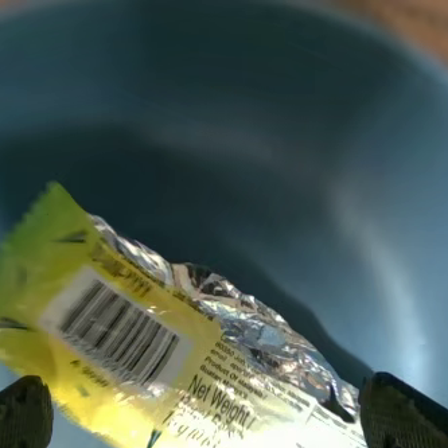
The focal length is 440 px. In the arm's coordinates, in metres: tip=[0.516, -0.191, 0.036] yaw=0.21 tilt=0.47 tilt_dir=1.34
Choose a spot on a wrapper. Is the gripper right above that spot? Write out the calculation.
Wrapper: at (174, 363)
Where the gripper would land: (192, 386)
Offset right in the image ~ -0.005 m
Offset up in the image ~ 0.005 m
Image right, in the arm's axes = (cos(yaw), sin(yaw)) = (cos(0.21), sin(0.21)) = (0.978, 0.208)
Image up, in the arm's axes = (-sin(yaw), cos(yaw)) = (-0.208, 0.978)
Move = offset right * image right + offset up * image up = -0.005 * (0.978, 0.208) + 0.005 * (-0.208, 0.978) = (-0.006, 0.004) m
New position = tip + move = (0.516, -0.191) + (-0.006, 0.004) = (0.510, -0.187) m
Length of the move = sqrt((-0.006)**2 + 0.004**2) = 0.007 m
Lined up (within 0.02 m)? 0.007 < 0.02, so yes
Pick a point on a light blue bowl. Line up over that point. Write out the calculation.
Light blue bowl: at (242, 125)
Where the gripper would land: (192, 386)
Offset right in the image ~ 0.019 m
Offset up in the image ~ 0.067 m
Image right, in the arm's axes = (cos(yaw), sin(yaw)) = (cos(0.21), sin(0.21)) = (0.978, 0.208)
Image up, in the arm's axes = (-sin(yaw), cos(yaw)) = (-0.208, 0.978)
Move = offset right * image right + offset up * image up = 0.019 * (0.978, 0.208) + 0.067 * (-0.208, 0.978) = (0.005, 0.069) m
New position = tip + move = (0.516, -0.191) + (0.005, 0.069) = (0.521, -0.122) m
Length of the move = sqrt(0.005**2 + 0.069**2) = 0.069 m
Lined up before moving (within 0.02 m)? 0.069 >= 0.02, so no
